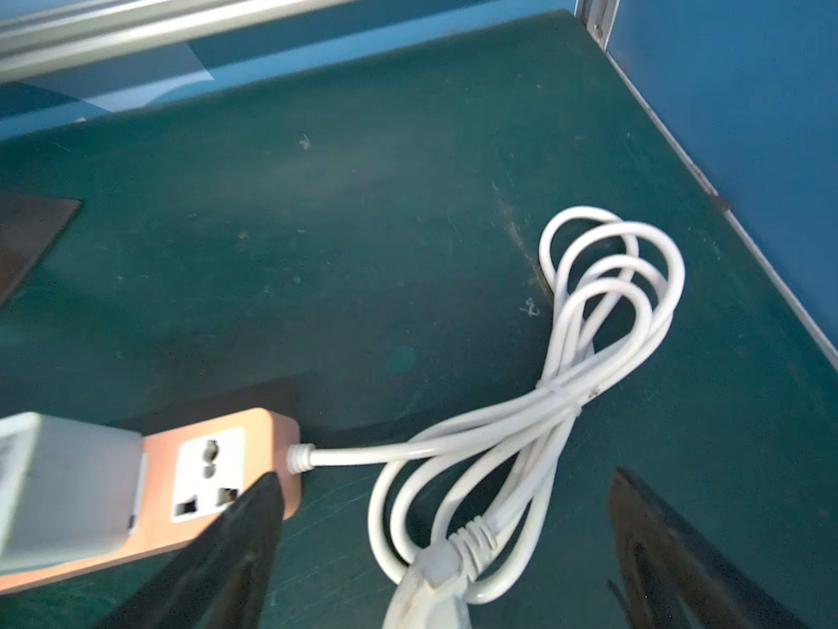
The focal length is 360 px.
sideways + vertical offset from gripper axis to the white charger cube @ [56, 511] left: 6.0 in, then down: 2.0 in
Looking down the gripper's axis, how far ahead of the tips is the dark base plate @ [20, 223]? around 8.9 in
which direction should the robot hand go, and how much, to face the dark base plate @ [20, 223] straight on left: 13.8 in, then up: 0.0 in
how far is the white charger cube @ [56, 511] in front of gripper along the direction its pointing around 1.1 in
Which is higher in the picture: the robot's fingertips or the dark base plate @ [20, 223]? the dark base plate @ [20, 223]
